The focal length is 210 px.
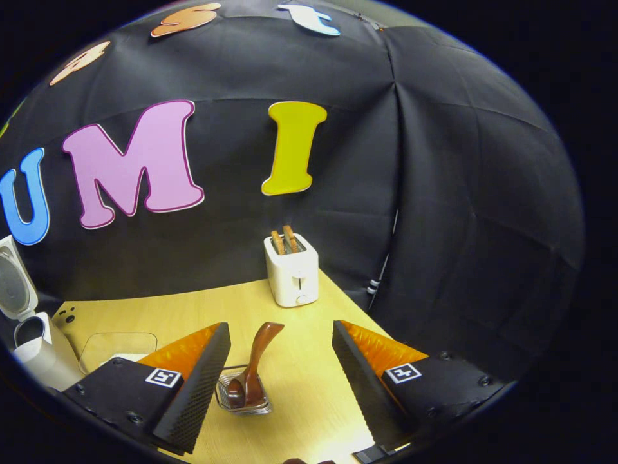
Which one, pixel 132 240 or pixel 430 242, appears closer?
pixel 132 240

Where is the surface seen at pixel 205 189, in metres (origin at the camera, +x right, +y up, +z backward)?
(-0.249, 0.121, -0.452)

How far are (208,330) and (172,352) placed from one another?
0.119 feet

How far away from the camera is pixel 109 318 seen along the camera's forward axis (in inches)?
14.49

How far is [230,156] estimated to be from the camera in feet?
1.456

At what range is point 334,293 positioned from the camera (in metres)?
0.596

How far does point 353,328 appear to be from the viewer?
0.410 feet

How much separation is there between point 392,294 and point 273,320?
1.444 ft

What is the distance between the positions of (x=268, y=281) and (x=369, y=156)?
57.1 cm

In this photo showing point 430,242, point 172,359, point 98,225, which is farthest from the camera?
point 430,242

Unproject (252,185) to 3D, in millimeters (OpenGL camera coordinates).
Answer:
(-144, 138, -514)

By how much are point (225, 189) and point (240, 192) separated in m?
0.041

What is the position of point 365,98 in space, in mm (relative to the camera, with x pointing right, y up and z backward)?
(213, 494, -533)

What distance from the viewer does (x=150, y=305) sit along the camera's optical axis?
0.482 m

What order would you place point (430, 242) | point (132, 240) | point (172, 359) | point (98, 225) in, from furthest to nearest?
point (430, 242)
point (132, 240)
point (98, 225)
point (172, 359)

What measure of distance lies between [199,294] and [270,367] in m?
0.376

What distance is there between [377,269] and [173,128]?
810 millimetres

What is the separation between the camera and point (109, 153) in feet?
0.867

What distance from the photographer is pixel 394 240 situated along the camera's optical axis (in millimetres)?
668

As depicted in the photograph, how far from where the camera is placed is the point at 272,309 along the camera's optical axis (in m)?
0.528

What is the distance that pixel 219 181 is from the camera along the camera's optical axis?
46.0 cm

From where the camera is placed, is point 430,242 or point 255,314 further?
point 430,242

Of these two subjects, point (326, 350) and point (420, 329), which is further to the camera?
point (420, 329)
